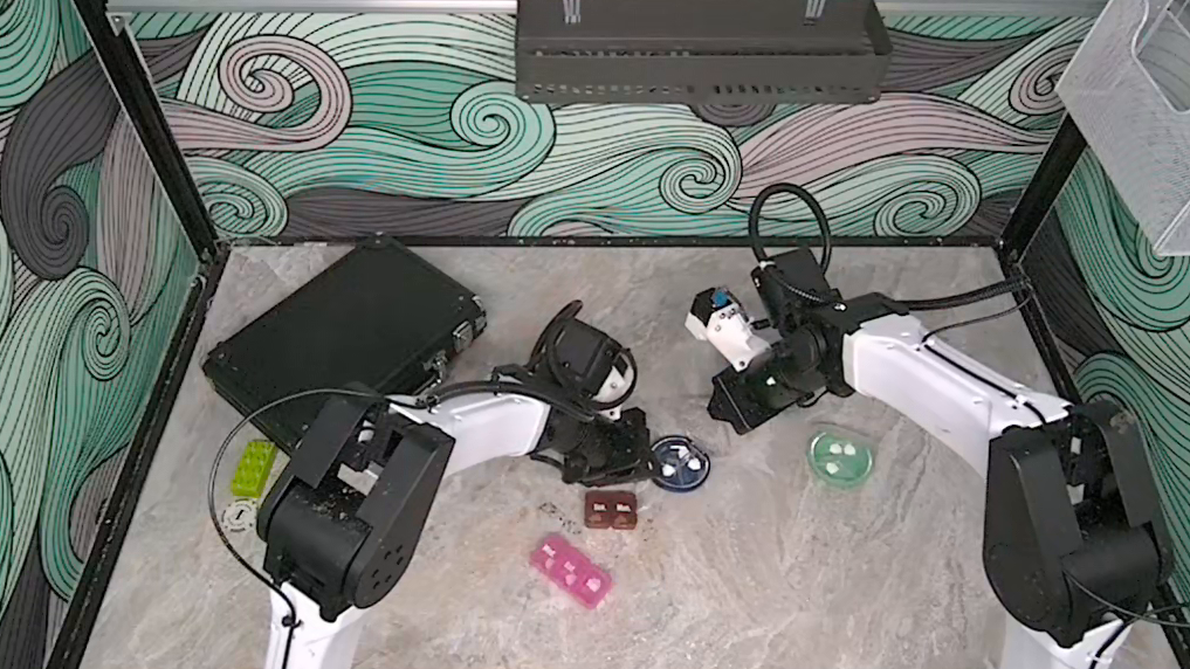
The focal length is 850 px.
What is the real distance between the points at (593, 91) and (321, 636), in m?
0.719
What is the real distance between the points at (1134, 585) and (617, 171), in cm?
81.6
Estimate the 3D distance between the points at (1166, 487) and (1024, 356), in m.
0.218
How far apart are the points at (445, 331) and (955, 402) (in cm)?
63.1
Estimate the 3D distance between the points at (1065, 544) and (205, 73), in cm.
104.4
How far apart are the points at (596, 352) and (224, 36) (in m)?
0.616
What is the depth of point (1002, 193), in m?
1.208
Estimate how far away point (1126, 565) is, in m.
0.521
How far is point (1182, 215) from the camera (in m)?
0.807
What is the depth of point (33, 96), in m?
0.894
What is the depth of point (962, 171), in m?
1.197
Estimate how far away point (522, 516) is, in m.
0.962
